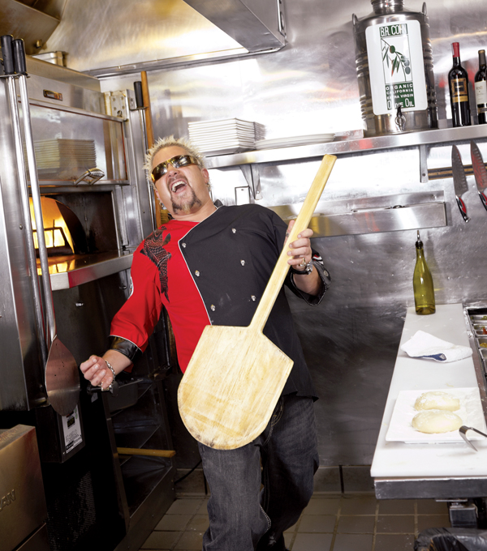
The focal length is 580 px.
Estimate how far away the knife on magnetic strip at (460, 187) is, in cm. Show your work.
Edge pixels: (454, 144), (465, 221)
True size ≈ 37.6 cm
Size in pixels = √((465 − 454)² + (221 − 144)²) = 78 px
Depth = focal length × true size ÷ size in pixels = 580 × 37.6 ÷ 78 = 279.6 cm
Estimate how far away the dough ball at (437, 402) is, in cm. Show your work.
Edge pixels: (415, 401), (459, 402)
True size ≈ 12.0 cm
Size in pixels = √((459 − 415)² + (402 − 401)²) = 44 px
Depth = focal length × true size ÷ size in pixels = 580 × 12.0 ÷ 44 = 158.2 cm
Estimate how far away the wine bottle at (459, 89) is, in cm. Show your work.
Edge pixels: (455, 42), (461, 126)
True size ≈ 38.6 cm
Size in pixels = √((461 − 455)² + (126 − 42)²) = 84 px
Depth = focal length × true size ÷ size in pixels = 580 × 38.6 ÷ 84 = 266.5 cm
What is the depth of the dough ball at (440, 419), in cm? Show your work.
Edge pixels: (411, 422), (462, 422)
True size ≈ 12.6 cm
Size in pixels = 462 − 411 = 51 px
Depth = focal length × true size ÷ size in pixels = 580 × 12.6 ÷ 51 = 143.3 cm
